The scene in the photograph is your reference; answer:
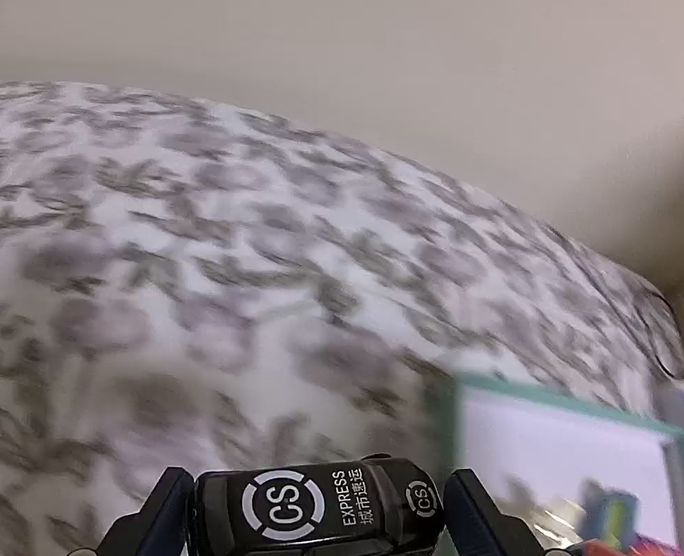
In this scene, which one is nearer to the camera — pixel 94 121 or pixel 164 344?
pixel 164 344

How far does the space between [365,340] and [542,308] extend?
0.203m

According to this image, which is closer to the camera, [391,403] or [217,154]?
[391,403]

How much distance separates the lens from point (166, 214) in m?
0.319

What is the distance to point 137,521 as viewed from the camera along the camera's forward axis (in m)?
0.074

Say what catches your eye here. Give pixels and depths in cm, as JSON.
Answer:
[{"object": "black toy car", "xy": [314, 523], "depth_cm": 8.7}, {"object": "floral bedspread", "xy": [74, 304], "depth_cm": 24.5}]

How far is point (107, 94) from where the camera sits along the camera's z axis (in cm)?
43.6

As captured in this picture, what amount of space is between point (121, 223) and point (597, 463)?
0.428 metres

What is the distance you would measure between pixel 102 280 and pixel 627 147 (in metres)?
0.604

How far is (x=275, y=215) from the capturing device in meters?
0.354

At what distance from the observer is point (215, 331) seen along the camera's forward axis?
0.264 m

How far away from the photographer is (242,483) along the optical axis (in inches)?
3.64

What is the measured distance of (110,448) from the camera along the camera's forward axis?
194mm

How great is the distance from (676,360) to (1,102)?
37.13 inches

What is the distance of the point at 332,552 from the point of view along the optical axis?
8.6 centimetres

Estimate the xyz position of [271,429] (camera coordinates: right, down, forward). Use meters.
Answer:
(-0.040, 0.086, 0.232)

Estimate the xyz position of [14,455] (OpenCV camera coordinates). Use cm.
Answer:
(-18.1, 8.8, 17.0)

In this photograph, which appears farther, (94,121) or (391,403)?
(94,121)
